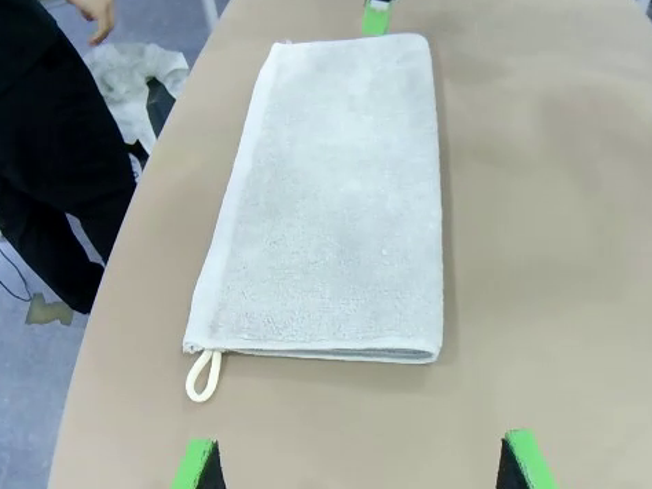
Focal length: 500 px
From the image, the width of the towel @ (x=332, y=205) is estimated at 178 mm.
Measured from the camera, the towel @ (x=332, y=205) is 389 mm away.
